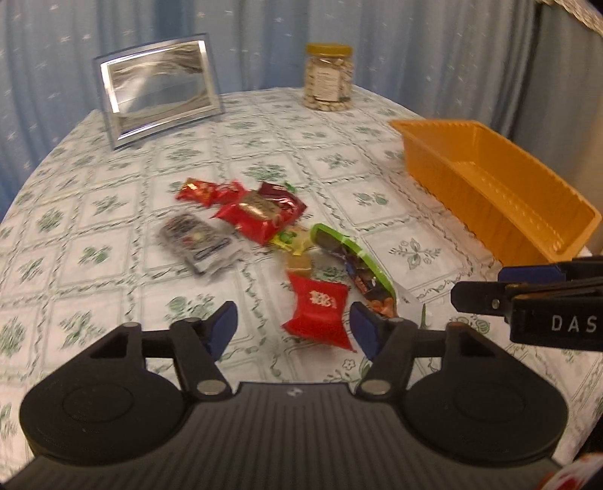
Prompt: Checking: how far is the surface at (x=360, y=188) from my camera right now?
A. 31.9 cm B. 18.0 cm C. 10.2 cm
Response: A

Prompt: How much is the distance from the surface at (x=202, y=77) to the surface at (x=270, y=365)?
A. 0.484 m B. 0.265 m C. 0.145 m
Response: A

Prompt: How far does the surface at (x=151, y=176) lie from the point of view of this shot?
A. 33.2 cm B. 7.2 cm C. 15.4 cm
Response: A

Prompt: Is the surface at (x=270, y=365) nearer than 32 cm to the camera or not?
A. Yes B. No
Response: A

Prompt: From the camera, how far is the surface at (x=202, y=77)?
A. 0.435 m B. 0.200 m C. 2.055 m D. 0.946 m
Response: A

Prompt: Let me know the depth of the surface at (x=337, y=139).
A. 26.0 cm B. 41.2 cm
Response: B

